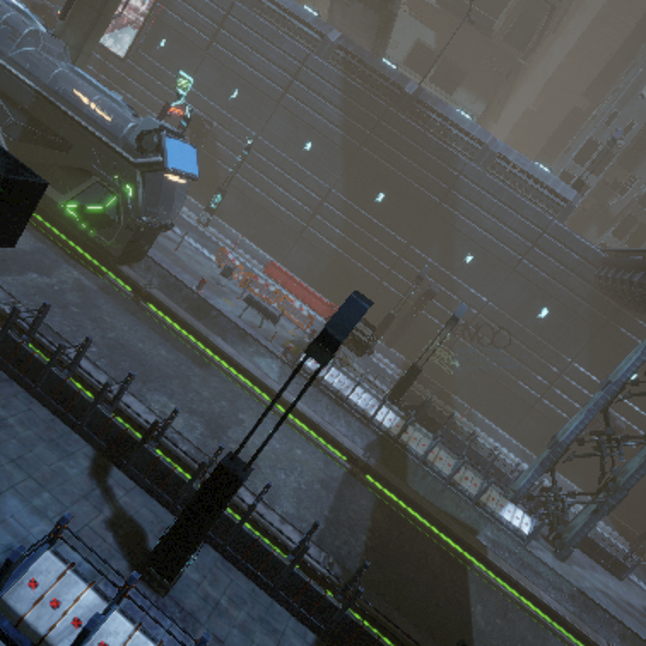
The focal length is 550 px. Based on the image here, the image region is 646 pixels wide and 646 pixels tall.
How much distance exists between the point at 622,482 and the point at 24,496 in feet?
65.7

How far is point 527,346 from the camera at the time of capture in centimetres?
3336

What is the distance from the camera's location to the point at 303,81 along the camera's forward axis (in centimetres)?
3389

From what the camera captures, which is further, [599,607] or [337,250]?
[337,250]

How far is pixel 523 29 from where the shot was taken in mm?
48985

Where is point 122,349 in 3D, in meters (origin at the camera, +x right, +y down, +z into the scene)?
(-6.17, 0.78, 16.68)

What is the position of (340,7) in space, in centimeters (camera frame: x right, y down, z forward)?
(124, -2287, 3893)

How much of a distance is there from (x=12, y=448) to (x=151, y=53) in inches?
1334

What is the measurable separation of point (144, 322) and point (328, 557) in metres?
10.5

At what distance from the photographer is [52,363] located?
10.6 metres

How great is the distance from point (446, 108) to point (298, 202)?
35.3 feet

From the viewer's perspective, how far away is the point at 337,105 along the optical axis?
3366 cm

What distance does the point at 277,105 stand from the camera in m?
34.7

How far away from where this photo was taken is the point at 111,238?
63.5 ft

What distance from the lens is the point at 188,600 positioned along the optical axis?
9063mm

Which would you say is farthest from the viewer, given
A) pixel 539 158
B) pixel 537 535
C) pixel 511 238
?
pixel 539 158

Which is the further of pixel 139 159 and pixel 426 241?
pixel 426 241

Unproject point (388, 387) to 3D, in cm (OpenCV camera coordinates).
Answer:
(319, 310, 2705)

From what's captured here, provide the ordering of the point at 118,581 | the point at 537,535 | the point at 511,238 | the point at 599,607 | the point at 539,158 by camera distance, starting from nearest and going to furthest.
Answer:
the point at 118,581
the point at 599,607
the point at 537,535
the point at 511,238
the point at 539,158

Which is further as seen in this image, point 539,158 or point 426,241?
point 539,158

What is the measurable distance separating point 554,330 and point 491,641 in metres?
21.3

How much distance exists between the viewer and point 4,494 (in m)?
8.55

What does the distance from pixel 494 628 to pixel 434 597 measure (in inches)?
90.1
